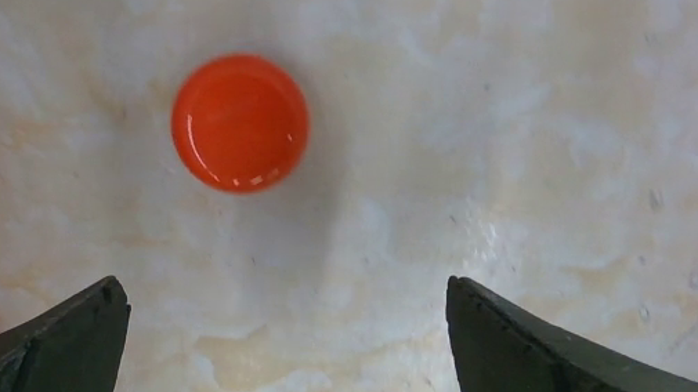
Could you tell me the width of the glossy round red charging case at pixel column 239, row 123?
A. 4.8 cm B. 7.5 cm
A. 4.8 cm
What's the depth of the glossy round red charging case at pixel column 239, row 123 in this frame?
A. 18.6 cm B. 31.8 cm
A. 18.6 cm
